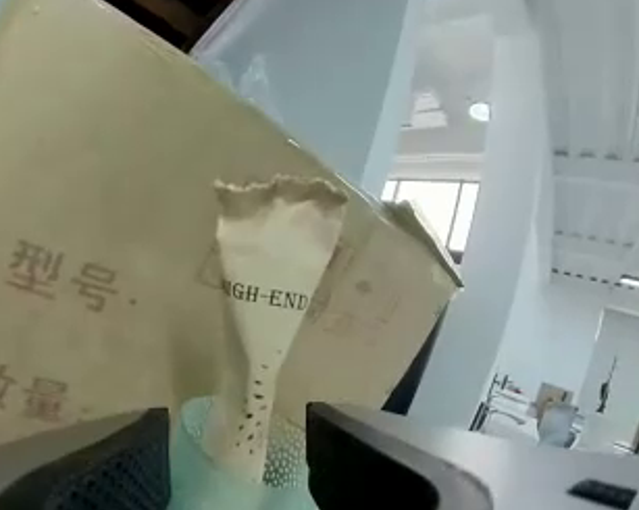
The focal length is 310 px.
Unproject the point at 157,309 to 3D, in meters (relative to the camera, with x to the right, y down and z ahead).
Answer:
(-0.092, 0.032, 0.162)

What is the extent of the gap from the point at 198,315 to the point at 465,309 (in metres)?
1.295

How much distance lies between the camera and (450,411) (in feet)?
3.882

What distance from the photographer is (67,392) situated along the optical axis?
13.5cm

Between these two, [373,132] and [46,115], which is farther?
[373,132]

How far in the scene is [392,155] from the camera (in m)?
0.745

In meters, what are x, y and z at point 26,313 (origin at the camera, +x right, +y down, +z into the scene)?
(-0.145, 0.030, 0.113)

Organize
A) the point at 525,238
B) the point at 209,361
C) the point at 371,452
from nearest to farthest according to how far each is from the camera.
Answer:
the point at 371,452
the point at 209,361
the point at 525,238

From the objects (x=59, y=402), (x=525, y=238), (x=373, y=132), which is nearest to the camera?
(x=59, y=402)

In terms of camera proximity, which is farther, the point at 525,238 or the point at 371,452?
the point at 525,238

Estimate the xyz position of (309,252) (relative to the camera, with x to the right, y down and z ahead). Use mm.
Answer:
(-3, -1, 97)

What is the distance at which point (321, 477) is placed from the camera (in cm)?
8.2

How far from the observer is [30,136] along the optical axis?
98mm

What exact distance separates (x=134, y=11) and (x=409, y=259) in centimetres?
179.3

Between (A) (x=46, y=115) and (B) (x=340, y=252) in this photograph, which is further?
(B) (x=340, y=252)

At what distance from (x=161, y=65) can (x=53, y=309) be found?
0.140 m

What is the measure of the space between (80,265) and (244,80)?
28.3cm

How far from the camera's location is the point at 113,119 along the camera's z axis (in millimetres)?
122

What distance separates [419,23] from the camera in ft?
2.607

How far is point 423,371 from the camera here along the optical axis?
1310mm

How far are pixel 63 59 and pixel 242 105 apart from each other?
97mm

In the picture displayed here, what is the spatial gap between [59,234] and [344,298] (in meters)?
0.214

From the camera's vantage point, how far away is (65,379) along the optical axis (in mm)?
133
